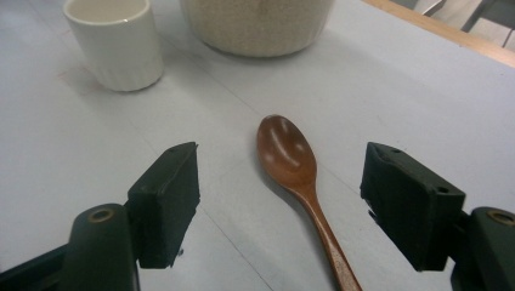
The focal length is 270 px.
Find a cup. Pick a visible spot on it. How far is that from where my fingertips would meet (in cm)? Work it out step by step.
Where the fingertips would meet: at (277, 160), depth ≈ 11.2 cm
Cup: at (114, 41), depth ≈ 20.2 cm
Forward = object depth - fingertip depth = 20.2 - 11.2 = 9.0 cm
Right of the fingertips ≈ -11.8 cm
Down from the fingertips ≈ -8.6 cm
Distance = √(forward² + right² + down²) = √(9.0² + (-11.8)² + (-8.6)²) = 17.2 cm
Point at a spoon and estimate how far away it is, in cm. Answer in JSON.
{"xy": [294, 176], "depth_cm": 18.9}
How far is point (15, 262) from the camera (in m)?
0.154
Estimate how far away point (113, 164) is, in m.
0.199
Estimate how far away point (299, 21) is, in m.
0.249
